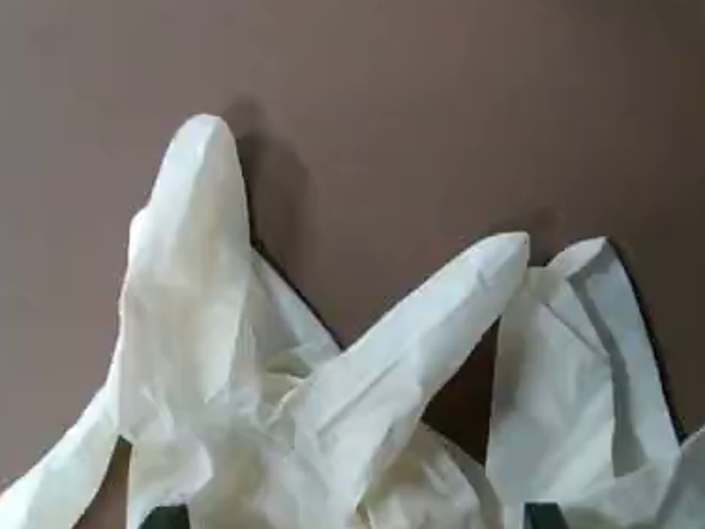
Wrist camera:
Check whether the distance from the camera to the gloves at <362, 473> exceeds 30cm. Nope
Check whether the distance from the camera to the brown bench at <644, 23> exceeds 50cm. Nope
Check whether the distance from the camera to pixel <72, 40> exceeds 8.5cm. Yep
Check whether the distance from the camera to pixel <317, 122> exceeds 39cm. Nope
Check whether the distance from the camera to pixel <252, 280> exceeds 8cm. Yep
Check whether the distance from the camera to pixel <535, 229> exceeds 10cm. Yep
